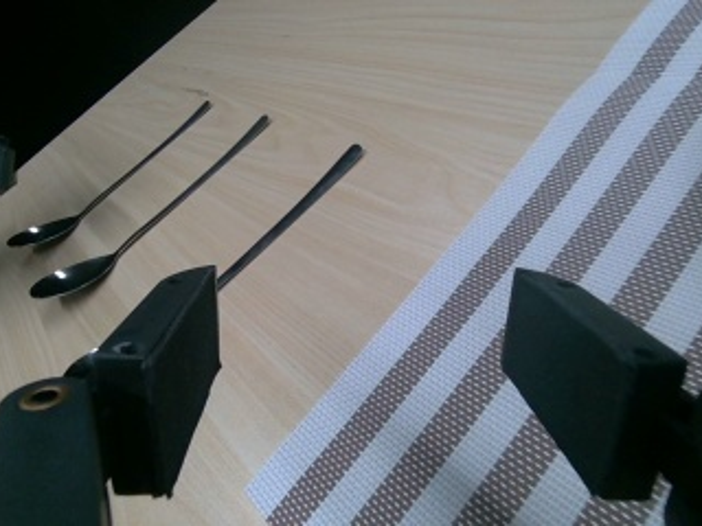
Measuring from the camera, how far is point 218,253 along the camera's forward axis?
250 mm

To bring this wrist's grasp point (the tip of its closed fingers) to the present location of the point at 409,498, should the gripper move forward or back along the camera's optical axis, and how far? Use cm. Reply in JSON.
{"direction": "forward", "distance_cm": 2.8}

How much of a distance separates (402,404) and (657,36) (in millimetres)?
196

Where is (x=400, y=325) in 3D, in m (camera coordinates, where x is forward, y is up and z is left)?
(0.178, -0.023, -0.018)

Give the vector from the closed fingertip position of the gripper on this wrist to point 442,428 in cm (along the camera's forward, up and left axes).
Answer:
(3.6, -4.5, -2.8)

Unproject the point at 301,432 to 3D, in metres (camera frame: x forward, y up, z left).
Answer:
(0.166, -0.060, 0.018)

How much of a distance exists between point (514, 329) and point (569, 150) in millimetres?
125

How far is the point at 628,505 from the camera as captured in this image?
0.099 metres

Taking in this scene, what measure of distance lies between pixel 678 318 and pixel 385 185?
0.421ft

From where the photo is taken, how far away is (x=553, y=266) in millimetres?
168

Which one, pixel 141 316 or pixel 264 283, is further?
pixel 264 283

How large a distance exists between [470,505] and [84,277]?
0.247 metres

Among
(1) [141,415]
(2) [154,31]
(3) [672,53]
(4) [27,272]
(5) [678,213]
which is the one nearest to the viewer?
(1) [141,415]

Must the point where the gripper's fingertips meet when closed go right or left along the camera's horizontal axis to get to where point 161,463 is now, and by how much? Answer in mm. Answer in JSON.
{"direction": "left", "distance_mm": 29}

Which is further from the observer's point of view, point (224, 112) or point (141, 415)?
point (224, 112)

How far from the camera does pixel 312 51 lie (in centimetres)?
35.8

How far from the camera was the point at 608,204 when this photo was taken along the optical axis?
17.5 cm

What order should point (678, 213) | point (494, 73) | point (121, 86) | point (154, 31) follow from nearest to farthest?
point (678, 213) → point (494, 73) → point (121, 86) → point (154, 31)

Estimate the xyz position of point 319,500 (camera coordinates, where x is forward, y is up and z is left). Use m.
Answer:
(0.150, -0.075, 0.010)

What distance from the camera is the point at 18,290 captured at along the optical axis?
12.51 inches

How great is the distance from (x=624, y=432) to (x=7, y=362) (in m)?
0.314

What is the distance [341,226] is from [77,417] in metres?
0.173

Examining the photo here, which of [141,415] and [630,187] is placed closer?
[141,415]

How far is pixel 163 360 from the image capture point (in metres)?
0.070

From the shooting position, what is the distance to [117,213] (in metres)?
0.327

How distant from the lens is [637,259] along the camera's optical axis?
15.8 centimetres

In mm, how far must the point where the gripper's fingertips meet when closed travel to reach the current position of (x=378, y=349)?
68
